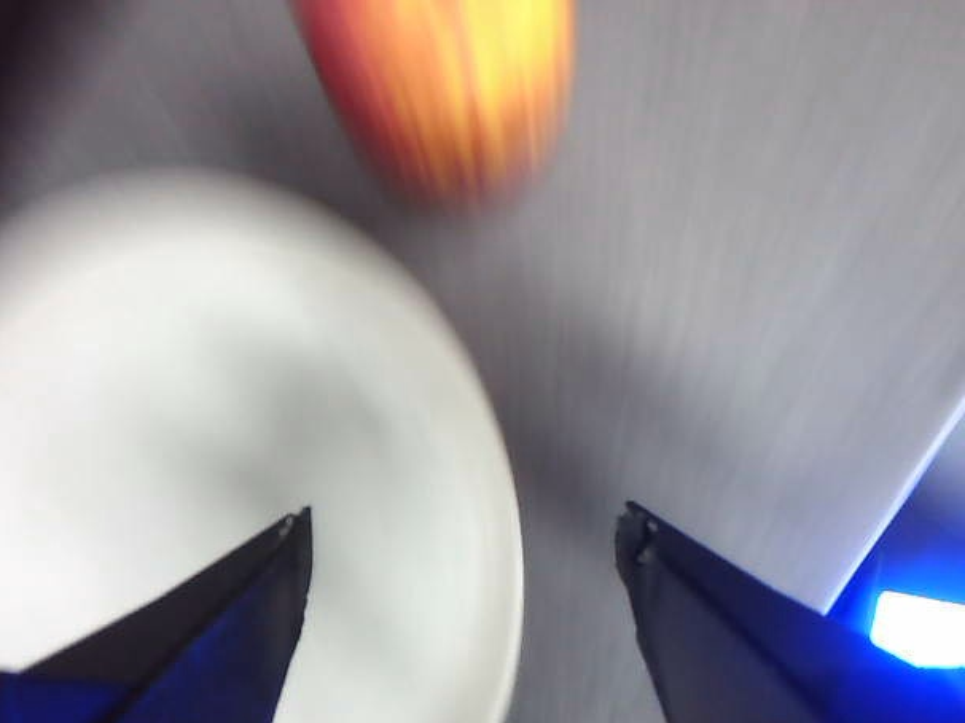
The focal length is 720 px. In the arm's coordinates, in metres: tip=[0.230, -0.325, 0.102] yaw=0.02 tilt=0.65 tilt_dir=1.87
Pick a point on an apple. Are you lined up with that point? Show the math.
Apple: at (449, 88)
Spot straight below the gripper: (522, 545)
Offset right in the picture ≈ -0.009 m
Offset up in the picture ≈ 0.110 m
Picture right, in the arm's axes = (cos(yaw), sin(yaw)) = (cos(0.02), sin(0.02)) = (1.000, 0.020)
Picture up, in the arm's axes = (-sin(yaw), cos(yaw)) = (-0.020, 1.000)
Move = offset right × picture right + offset up × picture up = -0.009 × (1.000, 0.020) + 0.110 × (-0.020, 1.000) = (-0.011, 0.110) m
New position = tip + move = (0.230, -0.325) + (-0.011, 0.110) = (0.219, -0.215) m
Length of the move = √((-0.011)² + 0.110²) = 0.111 m
Lined up (within 0.02 m)? 0.111 ≥ 0.02, so no
